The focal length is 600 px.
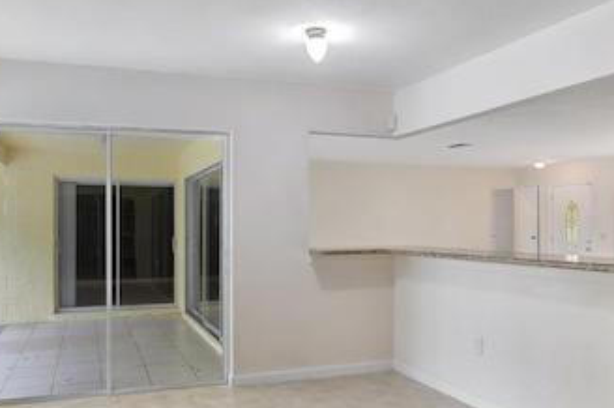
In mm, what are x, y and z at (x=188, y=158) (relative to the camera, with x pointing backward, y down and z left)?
(-5081, -372, 1000)

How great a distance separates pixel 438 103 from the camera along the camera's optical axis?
4.65 meters

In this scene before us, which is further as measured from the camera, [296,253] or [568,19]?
[296,253]

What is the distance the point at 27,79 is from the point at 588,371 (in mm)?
4042

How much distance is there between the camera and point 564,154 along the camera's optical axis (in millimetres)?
8499

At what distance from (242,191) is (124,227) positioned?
3.11 feet

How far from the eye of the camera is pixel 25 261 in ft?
14.3

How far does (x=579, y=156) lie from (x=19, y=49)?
24.6ft

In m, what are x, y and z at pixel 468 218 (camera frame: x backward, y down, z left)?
(-10.43, 0.27, -2.80)

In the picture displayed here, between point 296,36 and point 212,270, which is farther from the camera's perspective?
point 212,270

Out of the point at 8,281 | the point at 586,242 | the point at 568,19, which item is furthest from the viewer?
the point at 586,242

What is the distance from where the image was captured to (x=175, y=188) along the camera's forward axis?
196 inches

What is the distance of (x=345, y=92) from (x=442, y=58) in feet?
3.50

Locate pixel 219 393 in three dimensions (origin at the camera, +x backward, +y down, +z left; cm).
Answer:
(-438, 143, 65)

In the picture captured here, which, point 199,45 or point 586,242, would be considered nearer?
point 199,45

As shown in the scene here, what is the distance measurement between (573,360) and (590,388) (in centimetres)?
17

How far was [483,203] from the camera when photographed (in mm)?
10537

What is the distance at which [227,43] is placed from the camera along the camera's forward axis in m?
3.89

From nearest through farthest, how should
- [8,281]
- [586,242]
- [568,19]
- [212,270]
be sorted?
[568,19], [8,281], [212,270], [586,242]

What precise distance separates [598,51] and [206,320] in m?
3.66

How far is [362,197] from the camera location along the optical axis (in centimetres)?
969

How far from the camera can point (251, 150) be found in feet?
15.6

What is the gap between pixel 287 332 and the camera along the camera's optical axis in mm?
4785
